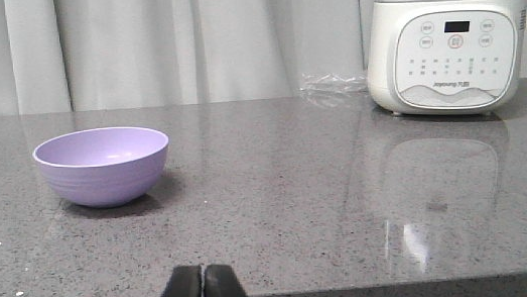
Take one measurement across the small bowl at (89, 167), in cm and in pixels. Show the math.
Real size ≈ 11.5 cm
Opposite edges: (38, 167), (163, 167)
Size in pixels = 163 - 38 = 125 px
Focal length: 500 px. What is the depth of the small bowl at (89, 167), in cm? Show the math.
Distance = focal length · real size / size in pixels = 500 · 11.5 / 125 = 46.0 cm
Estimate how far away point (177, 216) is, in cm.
47.2
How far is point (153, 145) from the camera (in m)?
0.540
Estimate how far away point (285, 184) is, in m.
0.534
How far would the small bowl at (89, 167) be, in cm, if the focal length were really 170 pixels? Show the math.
Distance = focal length · real size / size in pixels = 170 · 11.5 / 125 = 15.6 cm
